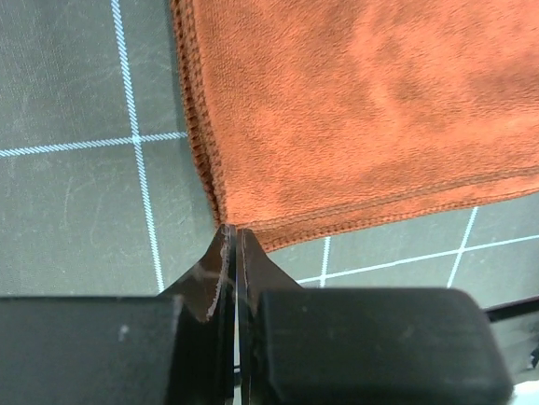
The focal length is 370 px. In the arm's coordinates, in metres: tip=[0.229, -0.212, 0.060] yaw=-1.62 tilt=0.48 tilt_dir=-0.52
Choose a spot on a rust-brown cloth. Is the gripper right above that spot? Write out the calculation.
Rust-brown cloth: pixel (360, 95)
Spot straight below the gripper: (218, 192)
Offset right in the picture ≈ 0.072 m
Offset up in the picture ≈ 0.046 m
Picture right, in the arm's axes = (cos(yaw), sin(yaw)) = (cos(-1.62), sin(-1.62)) = (-0.049, -0.999)
Picture up, in the arm's axes = (-sin(yaw), cos(yaw)) = (0.999, -0.049)
Move = offset right × picture right + offset up × picture up = 0.072 × (-0.049, -0.999) + 0.046 × (0.999, -0.049) = (0.042, -0.074) m
New position = tip + move = (0.229, -0.212) + (0.042, -0.074) = (0.271, -0.286) m
Length of the move = √(0.042² + (-0.074)²) = 0.085 m
Lined up (within 0.02 m)? 0.085 ≥ 0.02, so no
